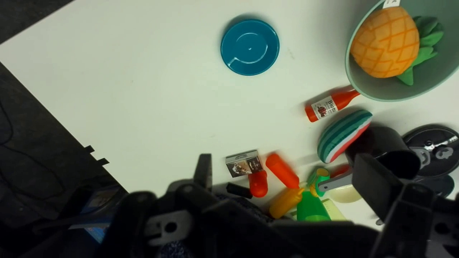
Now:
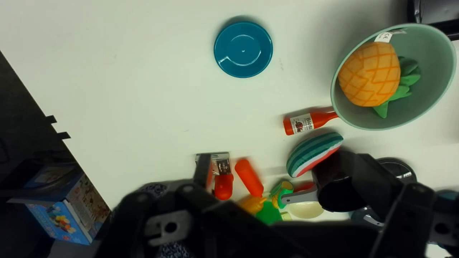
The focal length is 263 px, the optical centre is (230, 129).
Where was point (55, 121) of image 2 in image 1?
[93, 150]
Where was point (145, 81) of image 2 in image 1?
[163, 98]
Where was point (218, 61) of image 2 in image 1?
[228, 64]
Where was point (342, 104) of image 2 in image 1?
[361, 80]
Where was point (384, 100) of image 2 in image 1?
[407, 66]
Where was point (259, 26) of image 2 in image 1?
[261, 21]
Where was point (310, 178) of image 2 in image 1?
[345, 161]
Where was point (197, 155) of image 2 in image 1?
[226, 158]
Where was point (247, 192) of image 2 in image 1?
[283, 186]
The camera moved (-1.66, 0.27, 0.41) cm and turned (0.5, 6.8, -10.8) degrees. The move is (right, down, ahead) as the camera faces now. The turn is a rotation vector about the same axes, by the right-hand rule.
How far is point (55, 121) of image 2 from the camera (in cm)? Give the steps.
Same point in image 1: (93, 150)
Lens distortion: small
Corrected for the turn = (93, 150) rotated by (-0.5, -6.8, 10.8) degrees = (49, 123)
Disparity in x = 49 − 55 = -6 px, too small to triangulate
Estimated depth ≈ 56.5 cm
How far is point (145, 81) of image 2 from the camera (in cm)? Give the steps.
Same point in image 1: (163, 98)
Lens distortion: small
Corrected for the turn = (163, 98) rotated by (-0.5, -6.8, 10.8) degrees = (136, 84)
Disparity in x = 136 − 145 = -9 px, too small to triangulate
Estimated depth ≈ 49.9 cm
